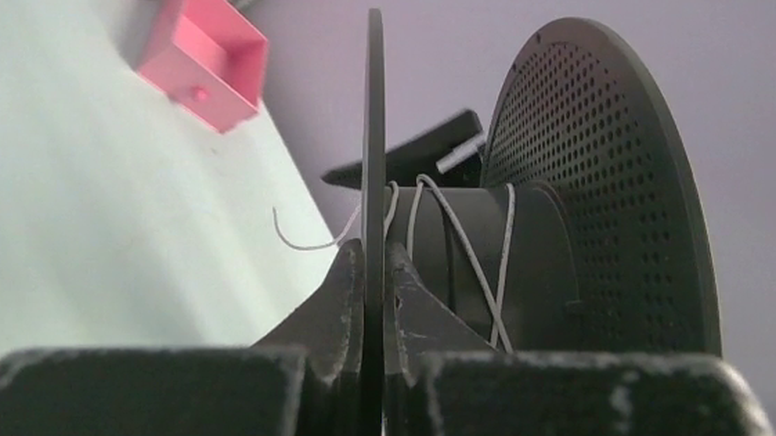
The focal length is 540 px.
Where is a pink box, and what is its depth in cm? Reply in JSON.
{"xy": [216, 56], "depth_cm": 84.1}
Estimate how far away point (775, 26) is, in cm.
69.0
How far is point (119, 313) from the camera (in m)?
0.54
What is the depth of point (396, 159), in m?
0.41
